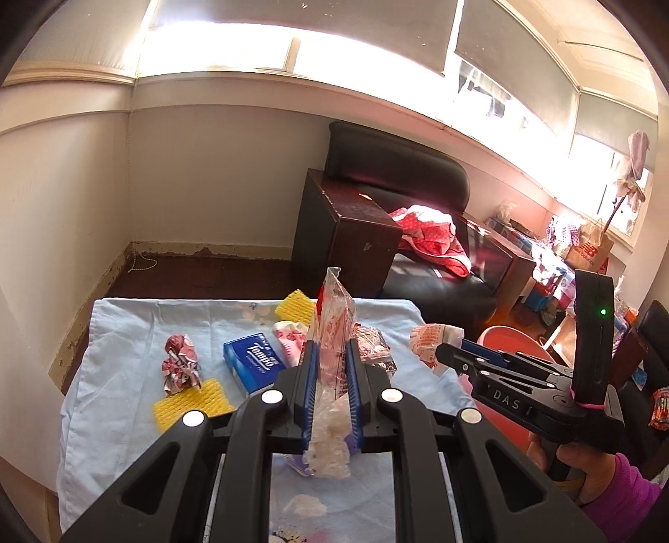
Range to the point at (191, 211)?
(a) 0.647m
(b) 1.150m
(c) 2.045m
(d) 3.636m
b
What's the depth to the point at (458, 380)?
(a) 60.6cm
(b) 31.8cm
b
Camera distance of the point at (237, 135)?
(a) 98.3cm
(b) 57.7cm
a
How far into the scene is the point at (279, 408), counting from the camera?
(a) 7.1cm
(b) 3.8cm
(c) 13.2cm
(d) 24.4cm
a
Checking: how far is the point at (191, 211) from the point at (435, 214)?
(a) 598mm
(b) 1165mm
b
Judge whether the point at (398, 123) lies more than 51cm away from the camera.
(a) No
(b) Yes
b
